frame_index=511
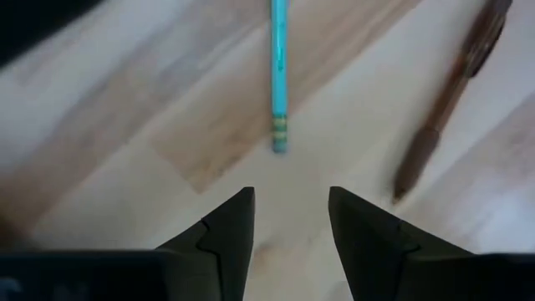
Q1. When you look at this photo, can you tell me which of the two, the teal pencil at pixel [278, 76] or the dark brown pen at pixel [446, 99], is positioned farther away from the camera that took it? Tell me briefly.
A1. My answer is the dark brown pen.

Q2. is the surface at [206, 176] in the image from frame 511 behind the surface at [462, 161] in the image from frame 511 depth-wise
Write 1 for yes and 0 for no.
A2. 0

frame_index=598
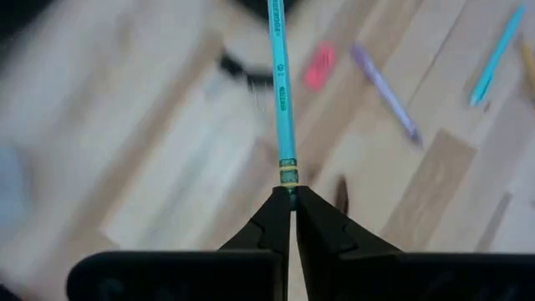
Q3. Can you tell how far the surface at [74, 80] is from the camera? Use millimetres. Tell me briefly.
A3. The camera is 323 mm from the surface at [74, 80].

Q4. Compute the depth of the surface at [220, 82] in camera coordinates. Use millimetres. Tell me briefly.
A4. 318 mm or so.

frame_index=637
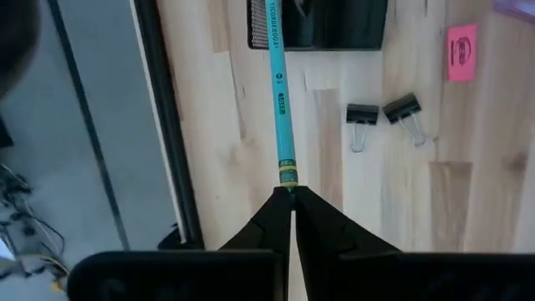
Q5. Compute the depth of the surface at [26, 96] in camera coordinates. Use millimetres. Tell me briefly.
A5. The surface at [26, 96] sits about 1760 mm away.

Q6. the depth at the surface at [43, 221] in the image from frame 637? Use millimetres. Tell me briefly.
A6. That's 2137 mm.

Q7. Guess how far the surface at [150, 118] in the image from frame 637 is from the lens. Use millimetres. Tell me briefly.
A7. Approximately 1474 mm.

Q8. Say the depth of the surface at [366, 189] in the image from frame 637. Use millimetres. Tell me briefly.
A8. 326 mm.

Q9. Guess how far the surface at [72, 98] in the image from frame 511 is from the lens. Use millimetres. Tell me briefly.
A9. Roughly 127 mm from the viewpoint.

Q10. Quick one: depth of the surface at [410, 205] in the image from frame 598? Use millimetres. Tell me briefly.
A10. Estimated at 293 mm.

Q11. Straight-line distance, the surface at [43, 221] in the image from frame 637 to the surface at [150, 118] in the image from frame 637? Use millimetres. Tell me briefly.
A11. I get 1523 mm.

